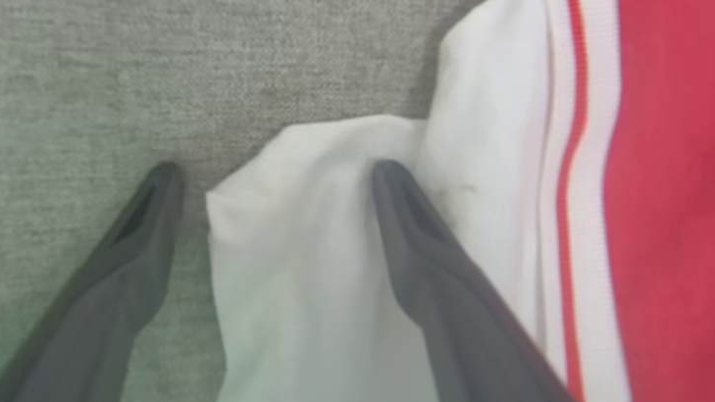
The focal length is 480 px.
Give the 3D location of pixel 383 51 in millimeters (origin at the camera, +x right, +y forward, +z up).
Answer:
(5, 102, 32)

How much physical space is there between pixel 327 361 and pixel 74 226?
0.189 feet

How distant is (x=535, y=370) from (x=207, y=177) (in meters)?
0.065

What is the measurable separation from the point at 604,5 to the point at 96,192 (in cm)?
11.4

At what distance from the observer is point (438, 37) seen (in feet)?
0.350

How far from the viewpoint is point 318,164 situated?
0.101 metres

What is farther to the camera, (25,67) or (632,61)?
(632,61)

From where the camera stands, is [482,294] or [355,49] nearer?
[482,294]

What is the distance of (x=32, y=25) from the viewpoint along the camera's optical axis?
0.078 metres

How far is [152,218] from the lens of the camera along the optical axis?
0.081 metres

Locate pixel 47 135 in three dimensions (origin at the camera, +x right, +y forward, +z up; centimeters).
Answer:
(-5.8, 8.2, 1.2)

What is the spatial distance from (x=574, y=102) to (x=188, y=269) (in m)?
0.090

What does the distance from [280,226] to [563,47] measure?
0.237ft

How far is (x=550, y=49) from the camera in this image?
0.106 meters

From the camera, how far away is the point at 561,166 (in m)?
0.111

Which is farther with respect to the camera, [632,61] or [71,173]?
[632,61]

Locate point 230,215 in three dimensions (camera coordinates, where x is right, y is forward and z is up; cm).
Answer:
(-2.6, 9.7, -0.3)

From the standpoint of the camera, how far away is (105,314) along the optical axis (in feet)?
0.231

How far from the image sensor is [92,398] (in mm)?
65

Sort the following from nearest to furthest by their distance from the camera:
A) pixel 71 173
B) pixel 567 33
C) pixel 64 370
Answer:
1. pixel 64 370
2. pixel 71 173
3. pixel 567 33

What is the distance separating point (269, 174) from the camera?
0.321ft

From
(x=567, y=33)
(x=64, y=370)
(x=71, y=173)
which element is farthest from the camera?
(x=567, y=33)

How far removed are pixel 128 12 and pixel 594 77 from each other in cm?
9.8
